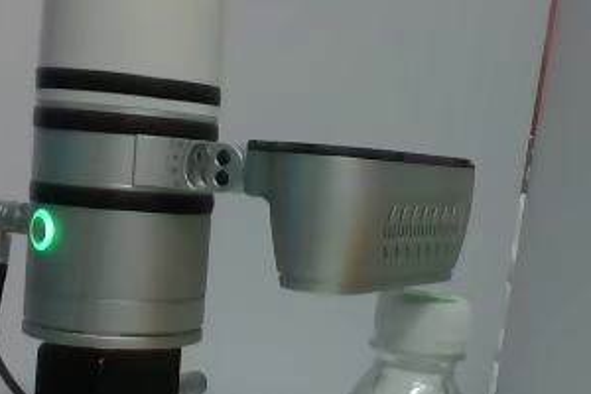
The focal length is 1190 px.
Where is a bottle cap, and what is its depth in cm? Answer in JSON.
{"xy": [418, 324], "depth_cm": 39.3}
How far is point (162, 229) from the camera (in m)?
0.343
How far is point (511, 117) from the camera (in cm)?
91.2
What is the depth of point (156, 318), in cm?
34.3
